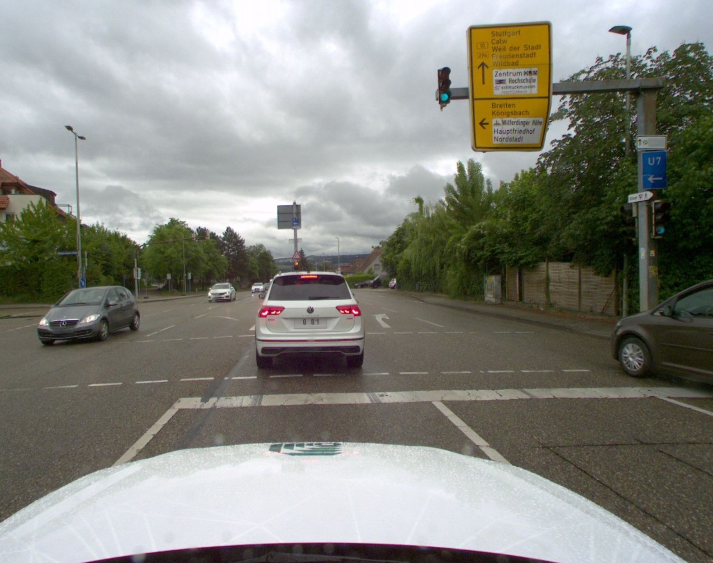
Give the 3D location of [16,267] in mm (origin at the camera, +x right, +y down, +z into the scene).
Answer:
(-26447, -1019, 30742)

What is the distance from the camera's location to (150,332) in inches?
522

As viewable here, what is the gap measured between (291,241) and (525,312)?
74.9 ft

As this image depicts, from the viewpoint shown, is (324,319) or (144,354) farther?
(144,354)

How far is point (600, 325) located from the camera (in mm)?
13907

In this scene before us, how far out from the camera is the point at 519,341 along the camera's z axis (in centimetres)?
1113

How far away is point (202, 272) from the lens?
71.7 meters

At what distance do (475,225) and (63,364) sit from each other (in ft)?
62.5

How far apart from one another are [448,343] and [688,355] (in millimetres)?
4551

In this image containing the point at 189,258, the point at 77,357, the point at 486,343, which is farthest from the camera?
the point at 189,258

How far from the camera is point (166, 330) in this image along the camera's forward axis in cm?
1379

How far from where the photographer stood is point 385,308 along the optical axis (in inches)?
853

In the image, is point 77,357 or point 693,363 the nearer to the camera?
point 693,363

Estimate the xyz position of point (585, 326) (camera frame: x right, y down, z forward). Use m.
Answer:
(6.48, 1.28, 13.77)

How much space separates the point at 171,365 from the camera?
25.5 feet

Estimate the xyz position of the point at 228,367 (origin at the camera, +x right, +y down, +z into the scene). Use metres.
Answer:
(-2.29, 1.49, 7.50)

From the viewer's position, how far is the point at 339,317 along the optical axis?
6.89 meters

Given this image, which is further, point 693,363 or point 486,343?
point 486,343

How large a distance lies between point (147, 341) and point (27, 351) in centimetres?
289

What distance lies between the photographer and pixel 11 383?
21.3 feet

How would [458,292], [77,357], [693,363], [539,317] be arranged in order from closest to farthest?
[693,363] < [77,357] < [539,317] < [458,292]

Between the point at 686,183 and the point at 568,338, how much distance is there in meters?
4.16

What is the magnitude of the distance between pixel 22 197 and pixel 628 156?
154ft
